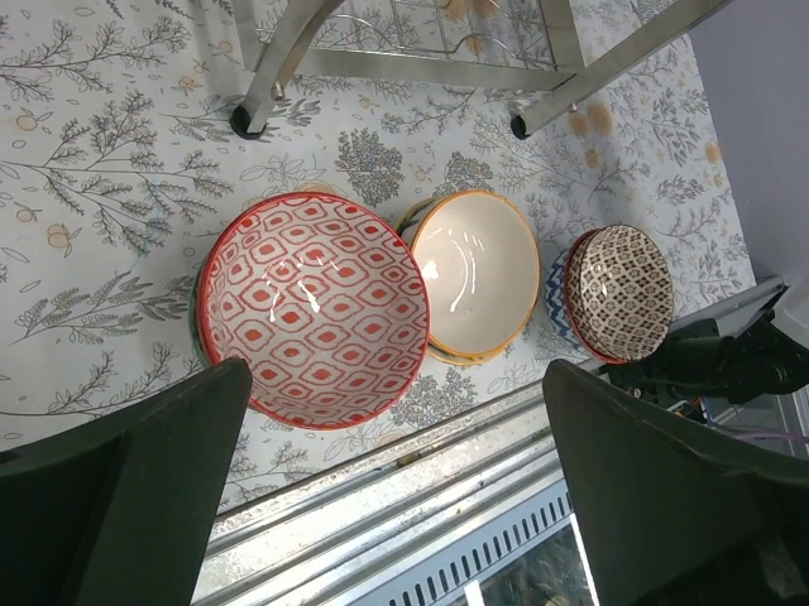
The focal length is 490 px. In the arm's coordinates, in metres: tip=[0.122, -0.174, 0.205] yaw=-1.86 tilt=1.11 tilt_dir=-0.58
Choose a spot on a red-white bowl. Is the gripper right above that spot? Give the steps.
Red-white bowl: at (317, 309)
Where the gripper would land: (277, 378)
Error right in the image ≈ 0.025 m
Error up in the image ≈ 0.041 m
Image right, in the arm's axes = (cos(yaw), sin(yaw)) = (cos(-1.86), sin(-1.86)) = (-0.285, -0.958)
Image up, in the arm's axes = (-sin(yaw), cos(yaw)) = (0.958, -0.285)
Move = error right × image right + error up × image up = 0.025 × (-0.285, -0.958) + 0.041 × (0.958, -0.285) = (0.032, -0.036) m
Target = tip + move = (0.122, -0.174) + (0.032, -0.036) = (0.154, -0.210) m
Distance to move = √(0.032² + (-0.036)²) = 0.048 m
Lined up (within 0.02 m)? 0.048 ≥ 0.02, so no
